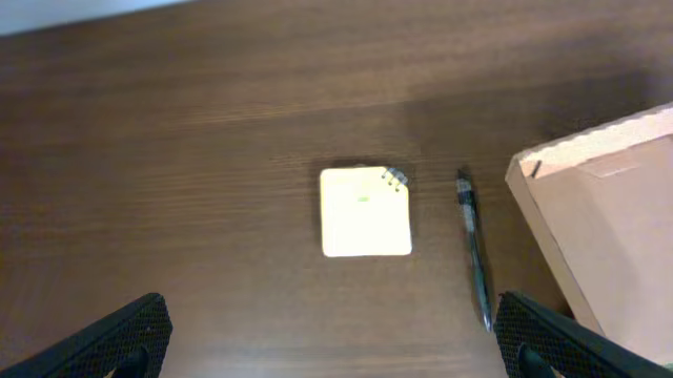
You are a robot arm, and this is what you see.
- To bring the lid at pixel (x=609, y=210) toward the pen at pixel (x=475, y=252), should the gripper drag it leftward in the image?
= yes
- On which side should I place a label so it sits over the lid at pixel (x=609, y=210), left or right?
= right
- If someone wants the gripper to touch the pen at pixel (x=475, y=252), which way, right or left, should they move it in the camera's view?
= right
